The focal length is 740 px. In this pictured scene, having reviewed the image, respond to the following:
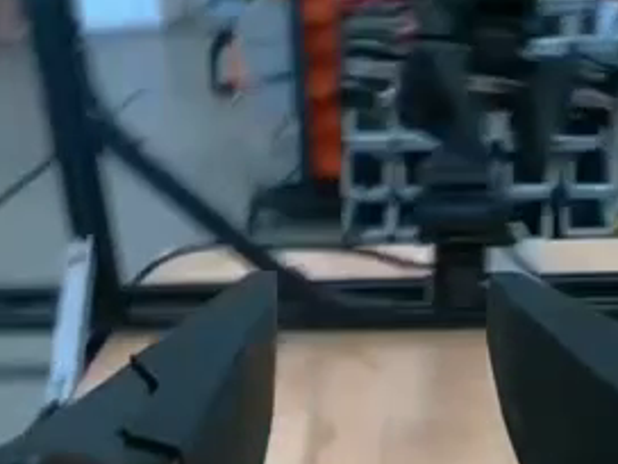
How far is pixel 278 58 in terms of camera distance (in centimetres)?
274.8

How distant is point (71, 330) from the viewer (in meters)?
0.690

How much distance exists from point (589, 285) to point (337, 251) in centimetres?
28.0

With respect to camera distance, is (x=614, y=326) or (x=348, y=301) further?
(x=348, y=301)

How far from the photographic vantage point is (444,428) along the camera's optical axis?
59.8 cm

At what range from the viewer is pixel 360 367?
678 mm

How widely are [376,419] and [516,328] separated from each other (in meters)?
0.538

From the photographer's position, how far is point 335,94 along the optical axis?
262.5 cm

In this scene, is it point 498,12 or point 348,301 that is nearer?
point 498,12

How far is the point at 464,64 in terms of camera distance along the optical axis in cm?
42.7

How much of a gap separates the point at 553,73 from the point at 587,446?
39.5 cm

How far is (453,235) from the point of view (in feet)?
2.302

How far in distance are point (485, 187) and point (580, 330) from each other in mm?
606

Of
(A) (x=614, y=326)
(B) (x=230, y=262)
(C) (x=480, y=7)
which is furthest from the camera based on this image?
(B) (x=230, y=262)

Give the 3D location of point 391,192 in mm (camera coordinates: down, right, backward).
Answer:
(-133, 269, -2383)

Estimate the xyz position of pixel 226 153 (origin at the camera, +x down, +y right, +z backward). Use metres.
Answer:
(-0.376, -0.391, -3.455)

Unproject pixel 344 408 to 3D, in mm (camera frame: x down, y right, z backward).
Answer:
(146, 30, -630)

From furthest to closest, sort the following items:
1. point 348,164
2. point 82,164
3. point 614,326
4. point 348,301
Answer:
point 348,164 → point 348,301 → point 82,164 → point 614,326

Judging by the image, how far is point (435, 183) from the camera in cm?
68.4

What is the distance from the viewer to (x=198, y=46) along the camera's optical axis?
5.090 metres

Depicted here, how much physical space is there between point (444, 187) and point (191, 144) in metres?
3.052

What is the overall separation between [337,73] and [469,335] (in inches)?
77.92
